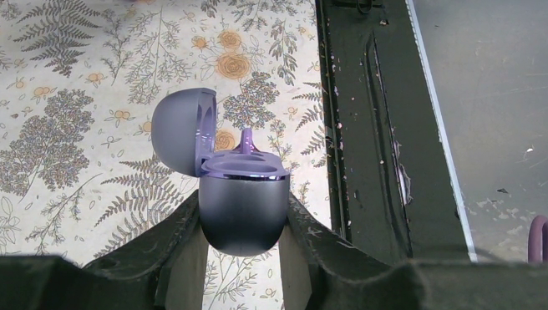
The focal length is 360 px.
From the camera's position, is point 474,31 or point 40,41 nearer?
point 40,41

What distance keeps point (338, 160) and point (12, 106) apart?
1.184 ft

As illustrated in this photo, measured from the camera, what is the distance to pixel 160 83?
0.408 metres

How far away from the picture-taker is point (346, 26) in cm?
48.8

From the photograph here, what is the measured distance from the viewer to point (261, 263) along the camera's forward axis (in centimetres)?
33.9

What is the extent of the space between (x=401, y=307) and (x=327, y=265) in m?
0.035

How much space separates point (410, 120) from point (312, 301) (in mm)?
394

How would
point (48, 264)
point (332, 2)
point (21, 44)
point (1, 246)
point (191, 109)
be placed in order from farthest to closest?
point (332, 2) → point (21, 44) → point (1, 246) → point (191, 109) → point (48, 264)

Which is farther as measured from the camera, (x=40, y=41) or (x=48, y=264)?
(x=40, y=41)

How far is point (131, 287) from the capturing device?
5.2 cm

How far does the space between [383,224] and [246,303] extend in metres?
0.158

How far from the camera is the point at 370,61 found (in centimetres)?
46.6

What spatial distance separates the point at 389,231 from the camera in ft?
1.214

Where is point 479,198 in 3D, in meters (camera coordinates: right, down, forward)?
(0.220, 0.047, 0.401)

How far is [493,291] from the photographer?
34 mm

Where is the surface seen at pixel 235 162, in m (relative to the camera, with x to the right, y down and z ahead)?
(-0.011, 0.002, 0.106)

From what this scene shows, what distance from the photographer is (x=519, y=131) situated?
44.8 centimetres

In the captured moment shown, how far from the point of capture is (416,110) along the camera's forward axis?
1.444 feet

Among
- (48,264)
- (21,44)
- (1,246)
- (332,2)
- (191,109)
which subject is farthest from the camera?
(332,2)

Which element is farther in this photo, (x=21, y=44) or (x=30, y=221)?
(x=21, y=44)

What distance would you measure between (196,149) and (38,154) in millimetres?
334

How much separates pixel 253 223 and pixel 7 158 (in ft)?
1.180

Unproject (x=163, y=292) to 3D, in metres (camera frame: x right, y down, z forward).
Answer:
(-0.022, 0.028, 0.071)
